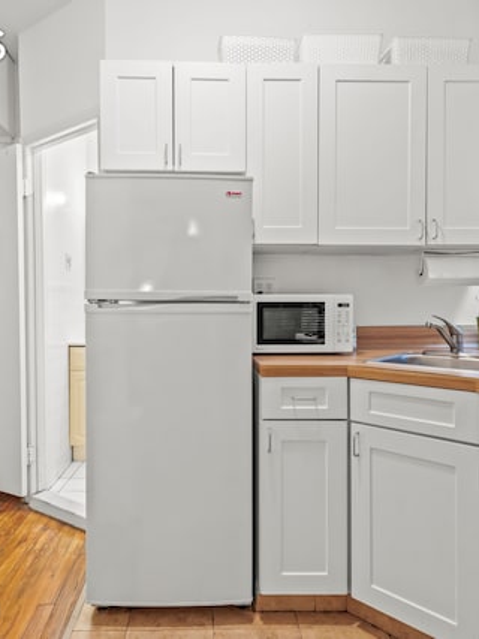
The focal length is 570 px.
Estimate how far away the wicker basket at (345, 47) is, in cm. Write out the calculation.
Endpoints: (299, 49), (381, 49)
True size ≈ 36.9 cm
Apparent size = 381 − 299 = 82 px
Distance from the camera = focal length × true size / apparent size = 570 × 36.9 / 82 = 256.5 cm
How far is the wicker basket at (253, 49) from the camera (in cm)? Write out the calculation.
Endpoints: (219, 49), (296, 49)
True size ≈ 33.9 cm
Apparent size = 296 − 219 = 77 px
Distance from the camera = focal length × true size / apparent size = 570 × 33.9 / 77 = 250.9 cm
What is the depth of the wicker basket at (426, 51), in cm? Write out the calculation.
Endpoints: (384, 51), (469, 52)
True size ≈ 37.5 cm
Apparent size = √((469 − 384)² + (52 − 51)²) = 85 px
Distance from the camera = focal length × true size / apparent size = 570 × 37.5 / 85 = 251.5 cm
